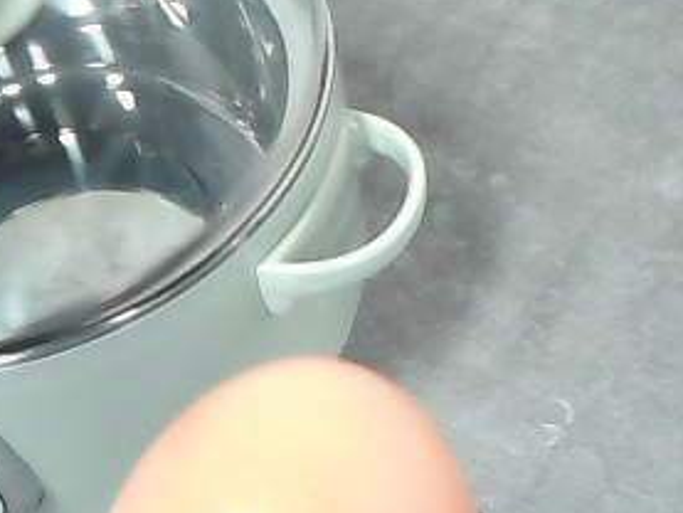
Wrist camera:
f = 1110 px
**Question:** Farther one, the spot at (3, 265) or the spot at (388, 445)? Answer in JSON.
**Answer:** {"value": "spot at (3, 265)"}

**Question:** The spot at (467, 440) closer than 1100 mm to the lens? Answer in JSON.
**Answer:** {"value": true}

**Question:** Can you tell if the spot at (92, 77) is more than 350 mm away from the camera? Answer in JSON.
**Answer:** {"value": true}

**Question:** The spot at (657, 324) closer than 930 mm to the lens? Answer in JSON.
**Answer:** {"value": true}

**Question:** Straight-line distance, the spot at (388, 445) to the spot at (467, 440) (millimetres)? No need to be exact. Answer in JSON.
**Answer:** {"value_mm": 327}

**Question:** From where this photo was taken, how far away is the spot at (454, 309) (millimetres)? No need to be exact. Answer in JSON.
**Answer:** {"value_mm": 471}

